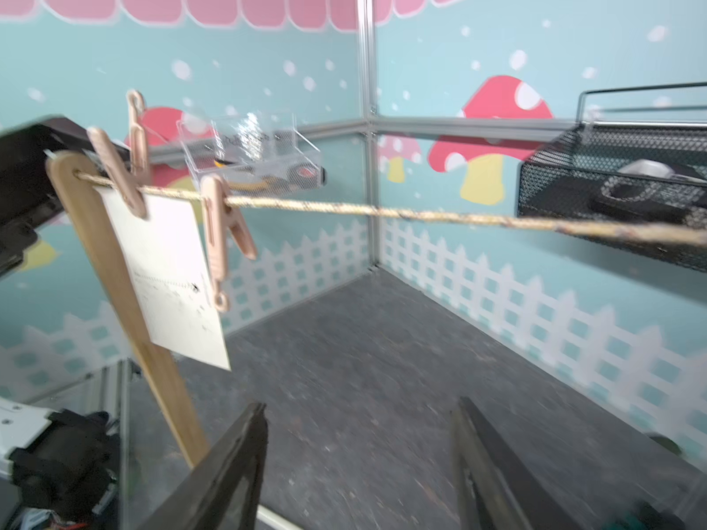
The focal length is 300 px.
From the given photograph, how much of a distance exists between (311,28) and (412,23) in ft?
0.770

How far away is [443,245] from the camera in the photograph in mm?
787

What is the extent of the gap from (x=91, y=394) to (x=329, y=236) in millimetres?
650

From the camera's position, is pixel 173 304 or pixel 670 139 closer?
pixel 173 304

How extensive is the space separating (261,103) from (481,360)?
0.727 m

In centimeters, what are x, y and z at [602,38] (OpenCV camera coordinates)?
(36.4, -30.9, 42.3)

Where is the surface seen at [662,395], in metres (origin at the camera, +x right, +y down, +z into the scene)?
(0.509, 0.201, 0.492)

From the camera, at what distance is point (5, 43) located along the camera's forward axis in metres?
0.447

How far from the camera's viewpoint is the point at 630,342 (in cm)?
50.9

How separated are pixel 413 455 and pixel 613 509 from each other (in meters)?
0.267

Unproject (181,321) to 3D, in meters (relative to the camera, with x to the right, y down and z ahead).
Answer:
(-0.152, 0.046, 0.263)

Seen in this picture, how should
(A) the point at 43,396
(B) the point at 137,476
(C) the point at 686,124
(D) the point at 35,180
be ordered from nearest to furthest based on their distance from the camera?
(D) the point at 35,180, (C) the point at 686,124, (B) the point at 137,476, (A) the point at 43,396

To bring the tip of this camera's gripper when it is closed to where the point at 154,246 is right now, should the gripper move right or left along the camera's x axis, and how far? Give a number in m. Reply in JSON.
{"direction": "left", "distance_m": 0.164}

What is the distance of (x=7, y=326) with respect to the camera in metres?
0.567

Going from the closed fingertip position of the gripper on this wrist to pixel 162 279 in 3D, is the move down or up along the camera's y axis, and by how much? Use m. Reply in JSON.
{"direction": "up", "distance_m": 0.036}

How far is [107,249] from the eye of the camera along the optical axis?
25.7 centimetres

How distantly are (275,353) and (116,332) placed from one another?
361 mm

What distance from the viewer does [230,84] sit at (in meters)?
0.631

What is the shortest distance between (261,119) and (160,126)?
0.199 metres

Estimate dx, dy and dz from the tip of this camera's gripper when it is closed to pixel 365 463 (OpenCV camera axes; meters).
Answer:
(0.019, 0.245, 0.380)

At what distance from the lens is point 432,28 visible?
0.624 m

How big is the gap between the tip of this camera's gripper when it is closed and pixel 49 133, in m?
0.312

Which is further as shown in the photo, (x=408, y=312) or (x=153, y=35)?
(x=408, y=312)

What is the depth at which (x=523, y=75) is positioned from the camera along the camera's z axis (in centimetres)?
51.7

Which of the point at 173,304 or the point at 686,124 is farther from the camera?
the point at 686,124

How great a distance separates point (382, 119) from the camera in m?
0.796

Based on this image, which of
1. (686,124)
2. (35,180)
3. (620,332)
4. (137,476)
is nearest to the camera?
(35,180)
